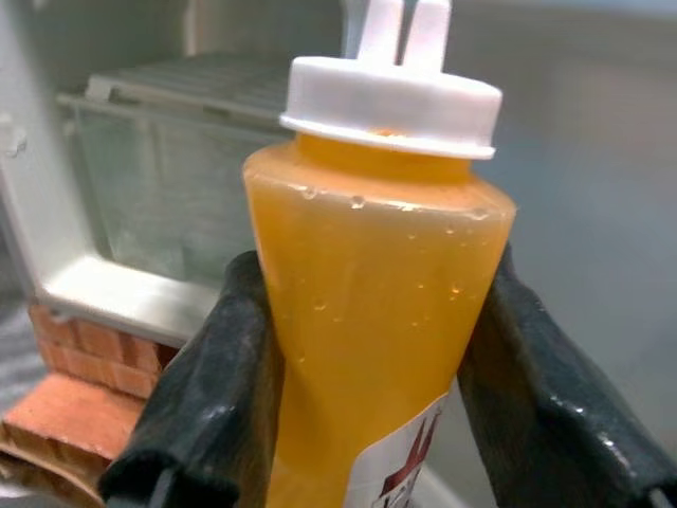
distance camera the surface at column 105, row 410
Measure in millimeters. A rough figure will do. about 589 millimetres
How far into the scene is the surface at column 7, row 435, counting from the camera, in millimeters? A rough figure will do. about 571 millimetres
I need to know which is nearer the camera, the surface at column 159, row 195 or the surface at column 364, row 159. the surface at column 364, row 159
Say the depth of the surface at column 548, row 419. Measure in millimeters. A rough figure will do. about 58 millimetres
